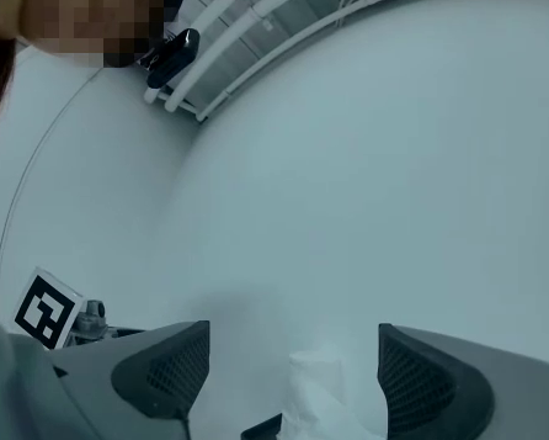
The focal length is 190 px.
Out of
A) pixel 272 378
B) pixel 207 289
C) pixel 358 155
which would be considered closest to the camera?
pixel 272 378

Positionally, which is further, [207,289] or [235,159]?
[235,159]

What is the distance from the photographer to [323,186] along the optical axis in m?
0.32

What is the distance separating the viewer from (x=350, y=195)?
0.895ft

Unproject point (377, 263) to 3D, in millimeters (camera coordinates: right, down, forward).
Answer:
(126, 52, 204)

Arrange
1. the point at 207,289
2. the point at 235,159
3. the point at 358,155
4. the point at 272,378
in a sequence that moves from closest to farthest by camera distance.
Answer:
1. the point at 272,378
2. the point at 358,155
3. the point at 207,289
4. the point at 235,159

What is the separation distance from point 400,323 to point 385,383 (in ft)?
0.44

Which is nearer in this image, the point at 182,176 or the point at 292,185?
the point at 292,185

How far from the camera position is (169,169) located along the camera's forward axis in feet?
3.85

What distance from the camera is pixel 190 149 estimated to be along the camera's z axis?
4.140 feet

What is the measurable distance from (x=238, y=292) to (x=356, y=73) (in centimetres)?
62.2

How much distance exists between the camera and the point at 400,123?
0.863 ft

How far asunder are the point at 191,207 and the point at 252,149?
1.099ft

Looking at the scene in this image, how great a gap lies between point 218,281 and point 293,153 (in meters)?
0.34

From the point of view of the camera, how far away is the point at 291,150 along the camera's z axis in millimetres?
428

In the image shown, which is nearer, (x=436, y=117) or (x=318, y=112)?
(x=436, y=117)

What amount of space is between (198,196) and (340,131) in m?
0.56

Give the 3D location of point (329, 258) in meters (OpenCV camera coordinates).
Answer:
(0.077, 0.054, 0.251)

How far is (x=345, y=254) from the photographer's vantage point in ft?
0.78

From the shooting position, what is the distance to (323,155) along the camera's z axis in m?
0.35

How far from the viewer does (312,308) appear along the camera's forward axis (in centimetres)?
23.3

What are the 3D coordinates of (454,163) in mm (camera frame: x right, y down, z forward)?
(239, -82, 182)

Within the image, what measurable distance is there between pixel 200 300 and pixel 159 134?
1257 millimetres
